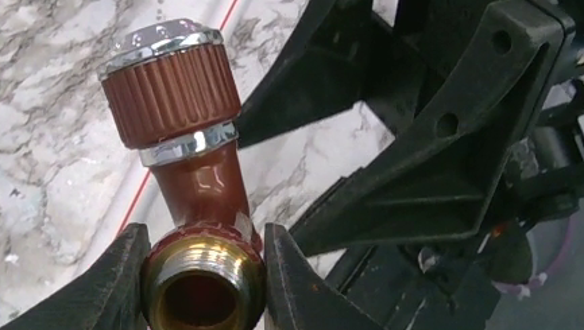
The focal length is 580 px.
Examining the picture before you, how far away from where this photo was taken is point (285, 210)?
497 millimetres

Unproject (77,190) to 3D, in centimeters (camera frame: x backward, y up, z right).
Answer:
(-40.8, -1.8, -15.5)

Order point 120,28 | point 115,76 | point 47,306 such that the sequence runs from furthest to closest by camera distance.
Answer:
point 120,28, point 115,76, point 47,306

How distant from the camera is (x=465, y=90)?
201mm

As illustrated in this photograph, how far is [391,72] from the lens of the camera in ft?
0.90

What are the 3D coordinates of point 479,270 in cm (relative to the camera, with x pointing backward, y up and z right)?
(-58.2, -10.1, 17.8)

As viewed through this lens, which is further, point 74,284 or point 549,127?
point 549,127

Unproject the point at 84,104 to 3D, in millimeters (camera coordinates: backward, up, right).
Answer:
(-438, 47, -161)

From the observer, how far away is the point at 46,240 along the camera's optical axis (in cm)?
38.3

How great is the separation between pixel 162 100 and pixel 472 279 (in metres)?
0.48

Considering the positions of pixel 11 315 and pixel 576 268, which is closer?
pixel 11 315

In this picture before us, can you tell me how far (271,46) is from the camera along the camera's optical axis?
1.858 ft

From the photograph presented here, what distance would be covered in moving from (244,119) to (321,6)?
61 mm

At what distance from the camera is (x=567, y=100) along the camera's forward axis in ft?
1.61

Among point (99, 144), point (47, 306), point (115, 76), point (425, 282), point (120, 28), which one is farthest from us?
point (425, 282)

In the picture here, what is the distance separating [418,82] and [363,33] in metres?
0.04

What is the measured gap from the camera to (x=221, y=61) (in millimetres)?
161

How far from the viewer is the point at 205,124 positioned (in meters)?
0.16

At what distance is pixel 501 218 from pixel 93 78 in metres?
0.38

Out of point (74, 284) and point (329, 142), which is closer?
point (74, 284)

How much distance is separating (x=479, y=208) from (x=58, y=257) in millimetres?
277

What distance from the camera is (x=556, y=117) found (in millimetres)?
489

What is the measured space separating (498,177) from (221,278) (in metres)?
0.14
